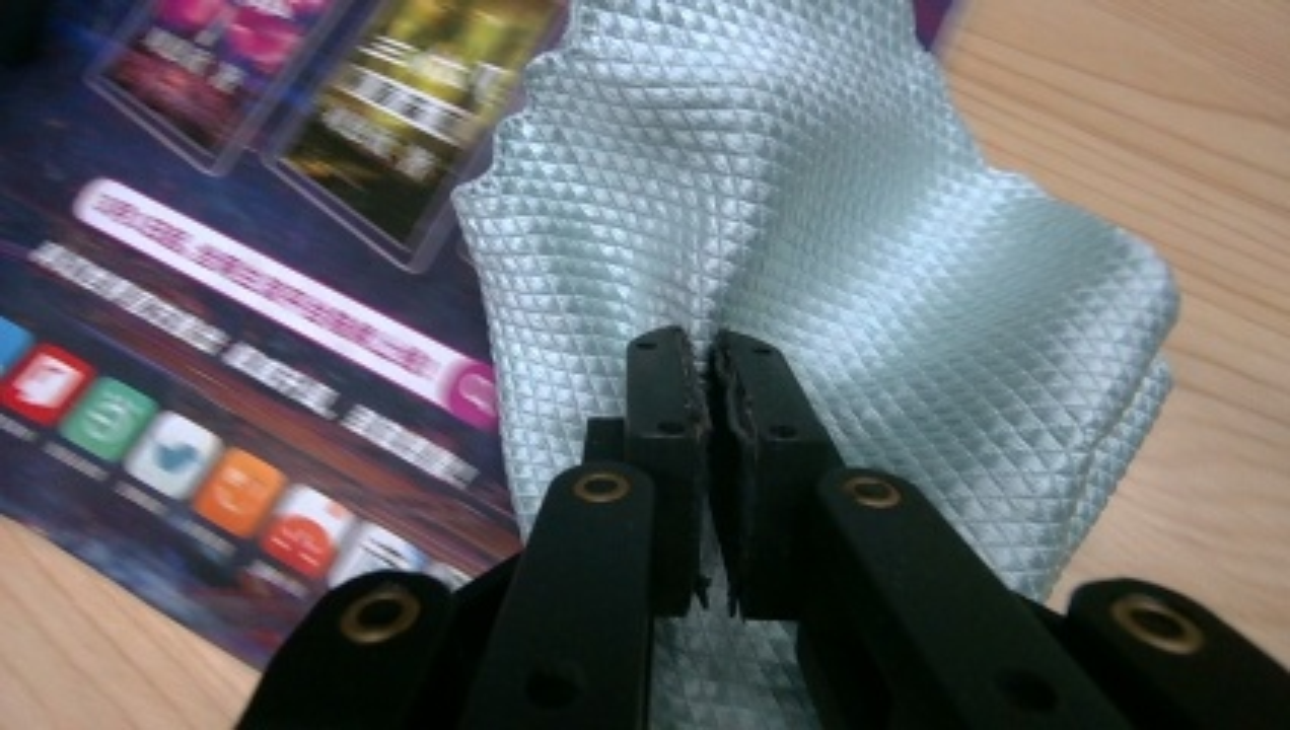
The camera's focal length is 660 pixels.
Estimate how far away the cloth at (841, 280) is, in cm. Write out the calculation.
Real size ≈ 10.6 cm
Edges: (465, 228), (1167, 326)
Size in the image = √((1167 − 465)² + (326 − 228)²) = 709 px
Depth = focal length × real size / size in the image = 660 × 10.6 / 709 = 9.9 cm
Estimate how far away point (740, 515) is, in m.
0.079
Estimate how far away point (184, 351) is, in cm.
12.5
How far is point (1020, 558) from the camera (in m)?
0.086
